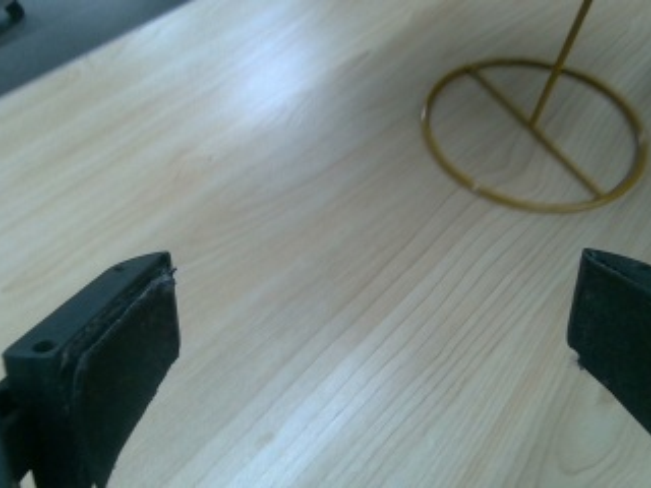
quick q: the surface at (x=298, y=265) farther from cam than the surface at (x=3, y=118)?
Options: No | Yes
No
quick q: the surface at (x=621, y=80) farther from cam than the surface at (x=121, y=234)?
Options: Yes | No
Yes
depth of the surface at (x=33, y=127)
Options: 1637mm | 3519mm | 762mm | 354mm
354mm
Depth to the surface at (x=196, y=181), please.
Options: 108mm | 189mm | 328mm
328mm
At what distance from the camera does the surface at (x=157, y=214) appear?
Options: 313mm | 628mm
313mm
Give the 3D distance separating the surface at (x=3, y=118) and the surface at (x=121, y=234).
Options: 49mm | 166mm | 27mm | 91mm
166mm
